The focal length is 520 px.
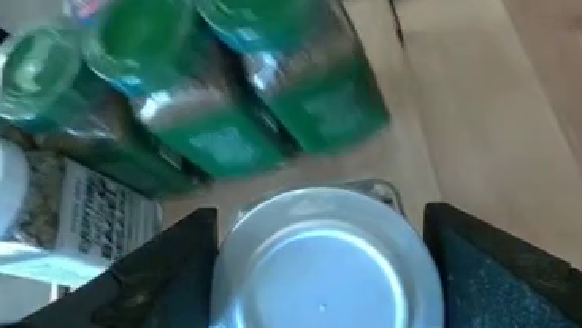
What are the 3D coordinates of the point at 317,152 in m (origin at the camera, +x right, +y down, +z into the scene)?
(0.012, -0.005, 0.242)

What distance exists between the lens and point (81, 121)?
184mm

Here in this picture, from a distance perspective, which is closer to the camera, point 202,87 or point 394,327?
point 394,327

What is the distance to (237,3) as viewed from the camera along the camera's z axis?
6.33 inches

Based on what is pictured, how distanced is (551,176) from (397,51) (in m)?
0.10

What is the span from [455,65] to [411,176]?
95 mm

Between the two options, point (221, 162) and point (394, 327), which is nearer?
point (394, 327)

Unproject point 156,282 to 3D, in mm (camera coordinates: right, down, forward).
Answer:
(-18, 16, 70)

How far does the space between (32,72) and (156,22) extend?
0.164ft

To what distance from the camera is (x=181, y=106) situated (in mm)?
186

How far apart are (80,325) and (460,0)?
0.982 ft

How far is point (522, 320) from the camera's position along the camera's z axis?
2.78 inches

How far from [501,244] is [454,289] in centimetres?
1.3

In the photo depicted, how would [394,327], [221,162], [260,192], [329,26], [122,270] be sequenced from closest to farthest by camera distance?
[122,270] < [394,327] < [329,26] < [221,162] < [260,192]

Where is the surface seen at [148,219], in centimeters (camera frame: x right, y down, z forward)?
(-6.9, 2.7, 24.8)

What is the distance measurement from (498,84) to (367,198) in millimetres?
214

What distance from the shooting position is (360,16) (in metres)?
0.27

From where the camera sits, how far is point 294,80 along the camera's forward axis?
18.3 centimetres

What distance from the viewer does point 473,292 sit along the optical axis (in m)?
0.08

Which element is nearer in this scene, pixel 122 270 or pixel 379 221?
pixel 122 270

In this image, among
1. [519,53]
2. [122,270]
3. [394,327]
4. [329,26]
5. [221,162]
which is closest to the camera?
[122,270]

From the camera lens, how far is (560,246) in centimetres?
24.3

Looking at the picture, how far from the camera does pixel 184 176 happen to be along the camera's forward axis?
0.790ft
